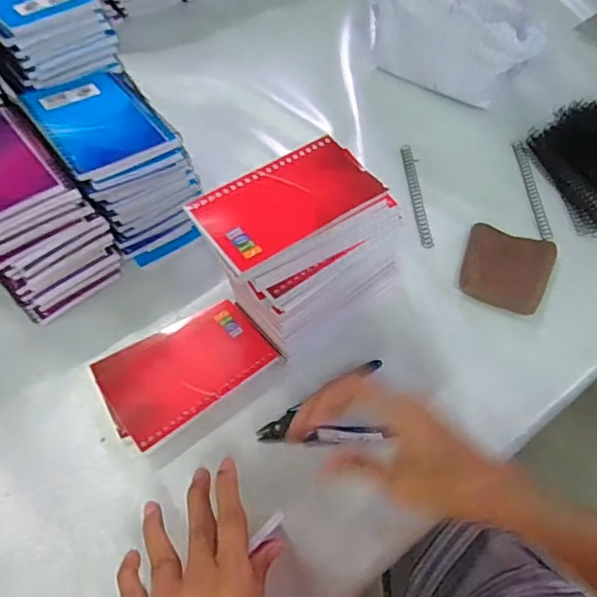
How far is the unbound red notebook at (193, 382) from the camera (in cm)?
45.4
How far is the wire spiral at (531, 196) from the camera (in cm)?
60.6
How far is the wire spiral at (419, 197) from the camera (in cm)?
59.0
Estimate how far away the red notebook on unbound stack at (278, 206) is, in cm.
39.2
